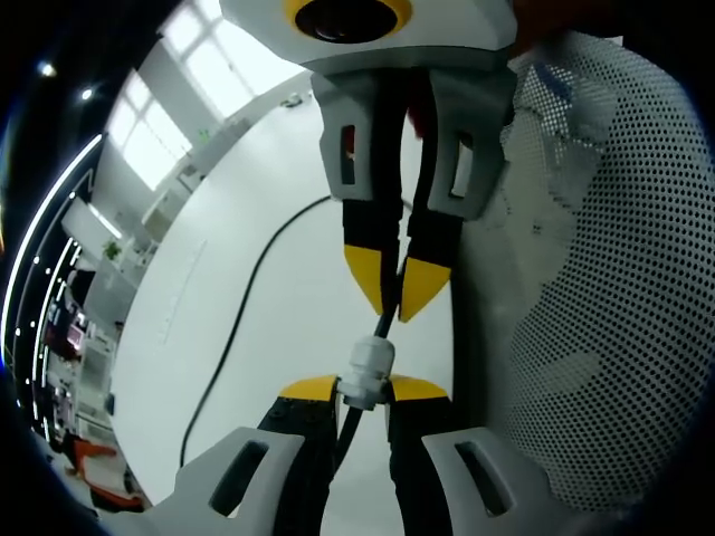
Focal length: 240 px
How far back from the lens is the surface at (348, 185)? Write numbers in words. Ten centimetres
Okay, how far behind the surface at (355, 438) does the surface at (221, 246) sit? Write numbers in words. Thirty centimetres
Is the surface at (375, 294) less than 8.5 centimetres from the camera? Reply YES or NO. NO
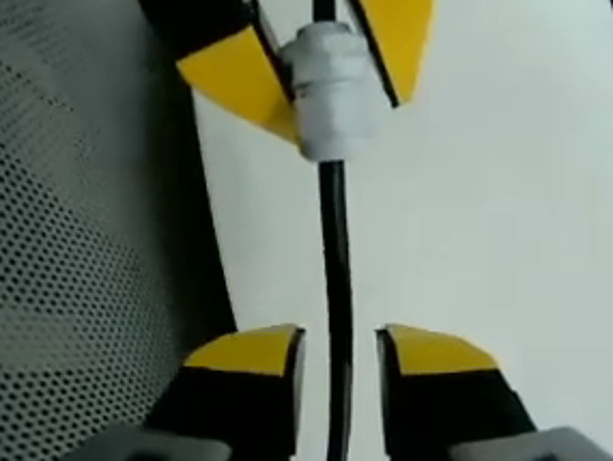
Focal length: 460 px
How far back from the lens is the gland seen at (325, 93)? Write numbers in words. Ten centimetres
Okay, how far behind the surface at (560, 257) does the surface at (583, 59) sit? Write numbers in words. Four centimetres
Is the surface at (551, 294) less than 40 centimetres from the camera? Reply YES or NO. YES
